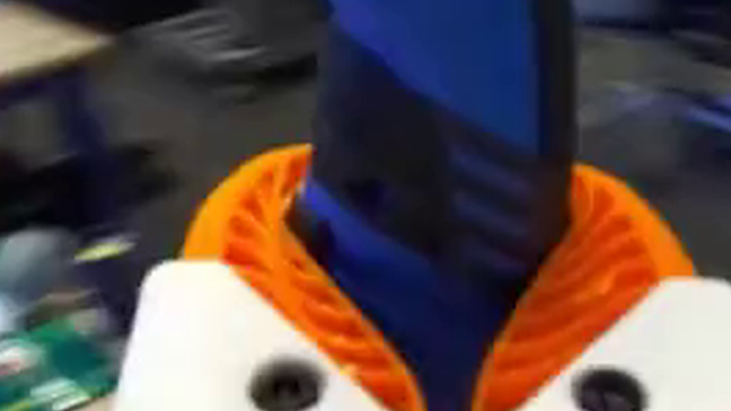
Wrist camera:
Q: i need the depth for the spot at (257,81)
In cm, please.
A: 420
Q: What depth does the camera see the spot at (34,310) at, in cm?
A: 121
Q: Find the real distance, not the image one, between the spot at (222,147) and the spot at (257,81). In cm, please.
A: 65
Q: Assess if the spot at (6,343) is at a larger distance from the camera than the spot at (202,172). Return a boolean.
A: False
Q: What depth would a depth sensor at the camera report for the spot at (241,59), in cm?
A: 402
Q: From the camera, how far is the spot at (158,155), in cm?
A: 361
